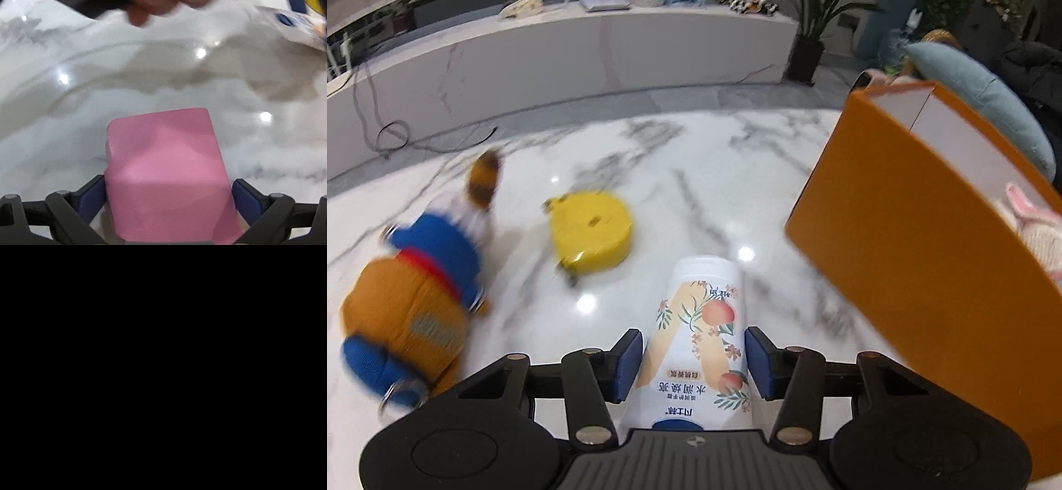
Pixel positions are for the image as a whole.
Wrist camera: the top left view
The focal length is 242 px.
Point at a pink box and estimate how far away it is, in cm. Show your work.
Location: (165, 168)
Edges: (106, 193), (227, 176)
Apparent span = √((227 − 106)² + (193 − 176)²) = 122 px
True span ≈ 6.6 cm
Distance = focal length × true span ÷ apparent span = 242 × 6.6 ÷ 122 = 13.1 cm
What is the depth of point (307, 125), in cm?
18.9
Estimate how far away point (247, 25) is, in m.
0.226
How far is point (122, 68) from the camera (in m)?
0.205
